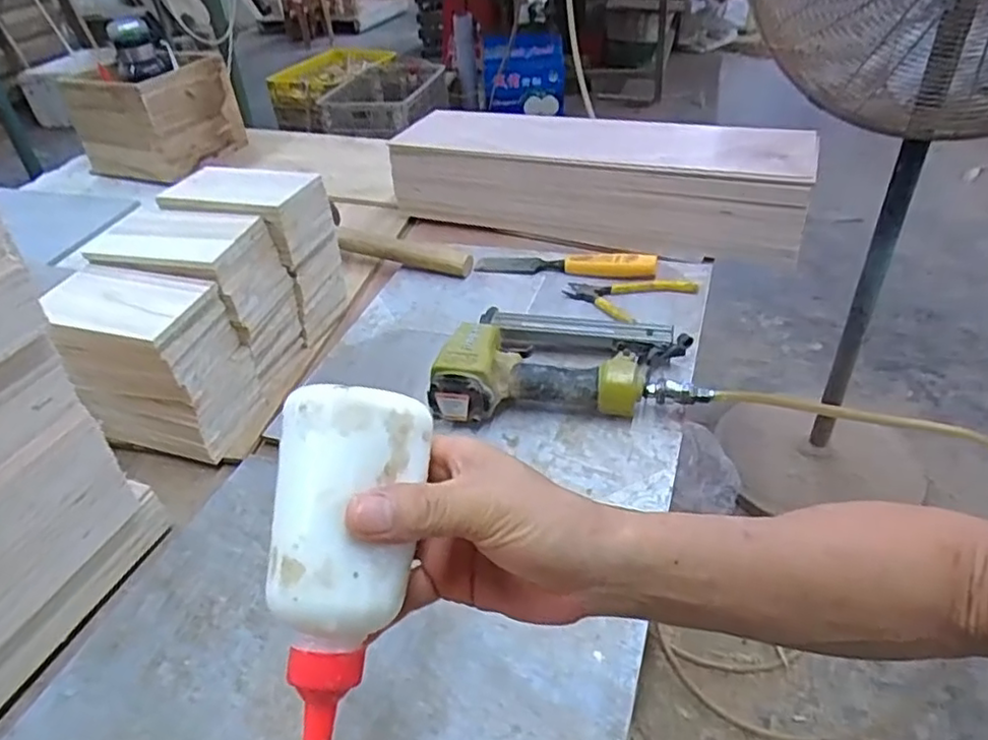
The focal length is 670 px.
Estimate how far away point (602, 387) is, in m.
0.648
